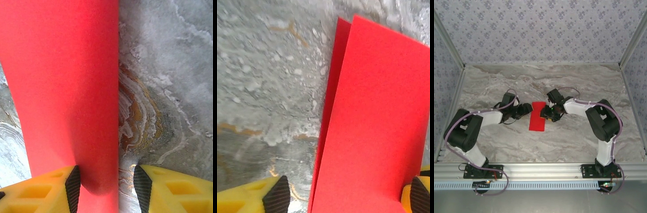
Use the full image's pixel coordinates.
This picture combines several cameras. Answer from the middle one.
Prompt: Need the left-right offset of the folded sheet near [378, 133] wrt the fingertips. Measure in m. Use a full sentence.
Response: The side-to-side move that centers the gripper on the folded sheet near [378, 133] is 0.018 meters to the right.

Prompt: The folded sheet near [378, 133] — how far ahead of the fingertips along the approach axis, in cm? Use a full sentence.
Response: The axial distance from the jaws to the folded sheet near [378, 133] is 4.9 centimeters.

